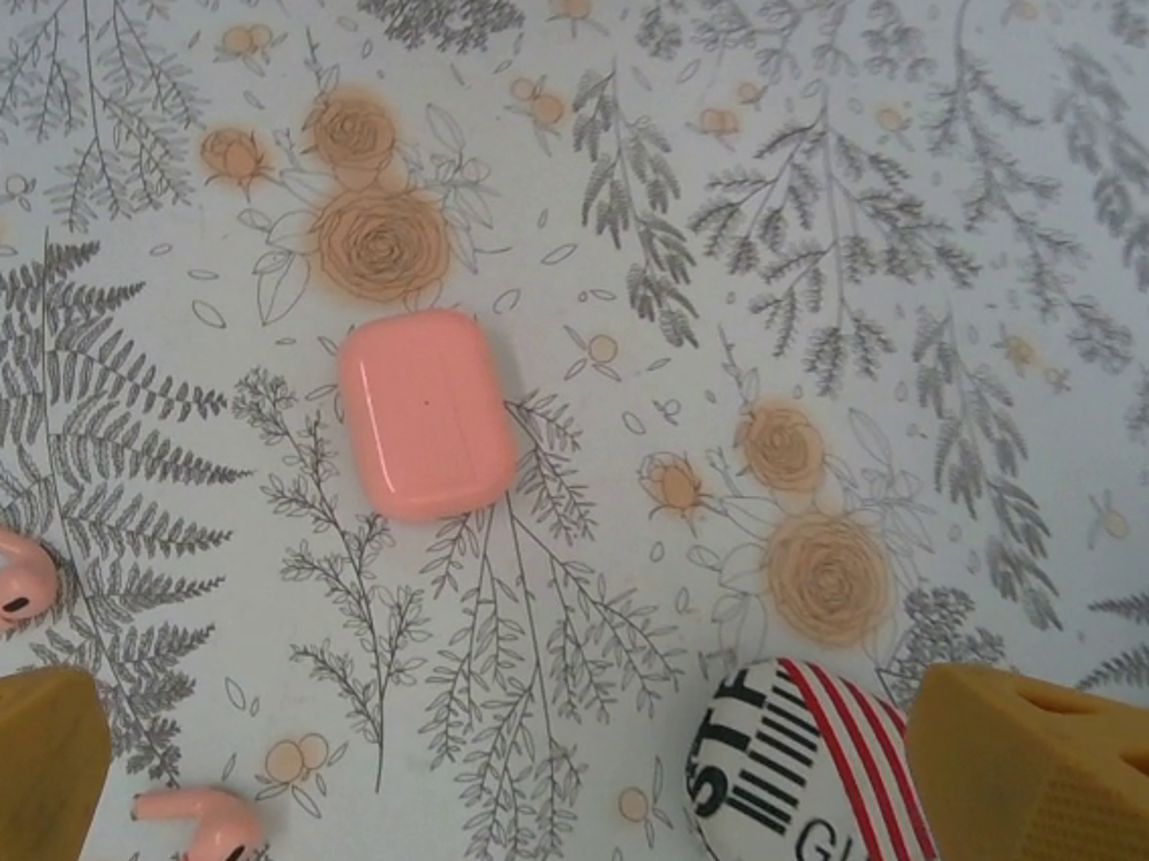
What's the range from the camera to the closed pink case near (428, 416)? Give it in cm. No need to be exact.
About 22 cm from the camera.

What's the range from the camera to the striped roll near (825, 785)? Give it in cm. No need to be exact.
About 19 cm from the camera.

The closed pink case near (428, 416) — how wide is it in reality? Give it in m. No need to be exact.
I'd estimate 0.04 m.

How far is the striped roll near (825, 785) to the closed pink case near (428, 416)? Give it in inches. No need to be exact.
Approximately 5 in.

